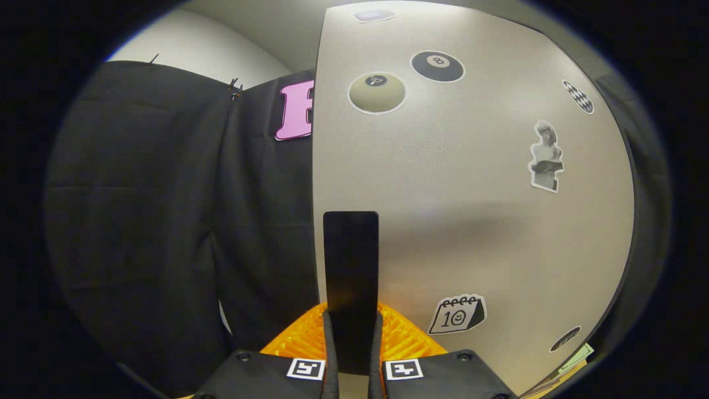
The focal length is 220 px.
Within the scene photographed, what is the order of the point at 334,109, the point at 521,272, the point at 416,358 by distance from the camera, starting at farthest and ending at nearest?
the point at 334,109, the point at 521,272, the point at 416,358

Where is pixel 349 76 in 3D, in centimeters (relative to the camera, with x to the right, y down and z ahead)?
(-0.4, -12.6, 15.8)

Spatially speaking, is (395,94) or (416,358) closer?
(416,358)

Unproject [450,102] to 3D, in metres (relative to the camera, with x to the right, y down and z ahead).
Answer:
(0.073, -0.085, 0.131)

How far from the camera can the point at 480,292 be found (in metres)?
0.117

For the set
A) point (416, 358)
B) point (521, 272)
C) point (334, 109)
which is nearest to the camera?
point (416, 358)

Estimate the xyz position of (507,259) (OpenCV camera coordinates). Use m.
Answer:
(0.109, 0.045, 0.113)

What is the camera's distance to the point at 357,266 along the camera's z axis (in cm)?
10.9

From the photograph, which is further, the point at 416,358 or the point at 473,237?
the point at 473,237

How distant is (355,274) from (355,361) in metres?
0.080

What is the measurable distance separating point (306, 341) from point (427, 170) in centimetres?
13.8

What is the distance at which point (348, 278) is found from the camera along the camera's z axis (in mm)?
110

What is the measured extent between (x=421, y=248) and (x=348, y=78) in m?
0.171

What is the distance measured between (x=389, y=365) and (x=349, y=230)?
0.080m

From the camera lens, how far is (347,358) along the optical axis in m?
0.103

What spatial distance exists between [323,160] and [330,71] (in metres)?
0.105

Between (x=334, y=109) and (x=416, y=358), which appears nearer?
(x=416, y=358)

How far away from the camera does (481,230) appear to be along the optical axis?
0.398 ft

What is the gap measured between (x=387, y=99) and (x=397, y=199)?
90mm

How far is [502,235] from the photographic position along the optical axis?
0.116 m

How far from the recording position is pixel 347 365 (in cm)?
10.2

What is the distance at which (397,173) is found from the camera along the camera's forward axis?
0.461 ft

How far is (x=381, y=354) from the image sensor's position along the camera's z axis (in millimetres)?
70
